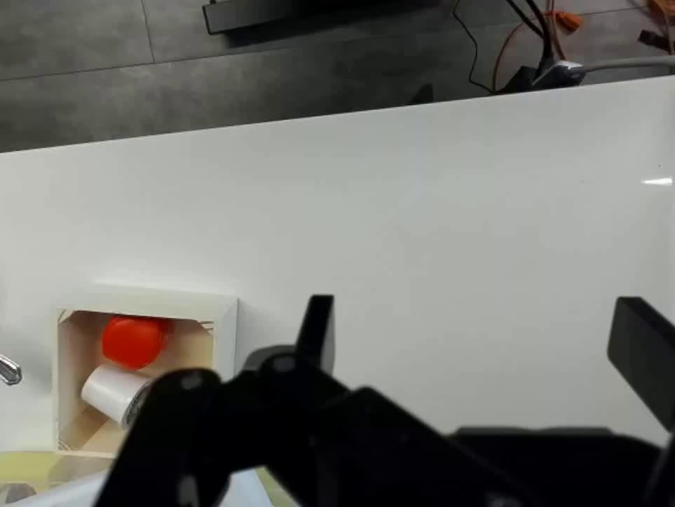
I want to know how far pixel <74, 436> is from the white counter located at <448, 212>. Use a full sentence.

The real-world distance between pixel <74, 436> and the white counter located at <448, 212> is approximately 38.3 cm.

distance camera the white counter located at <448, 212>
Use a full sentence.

The white counter located at <448, 212> sits 45.5 cm from the camera.

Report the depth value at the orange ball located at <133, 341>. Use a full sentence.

The distance between the lens and the orange ball located at <133, 341> is 44.3 cm.

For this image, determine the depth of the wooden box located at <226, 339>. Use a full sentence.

The wooden box located at <226, 339> lies at roughly 44.4 cm from the camera.

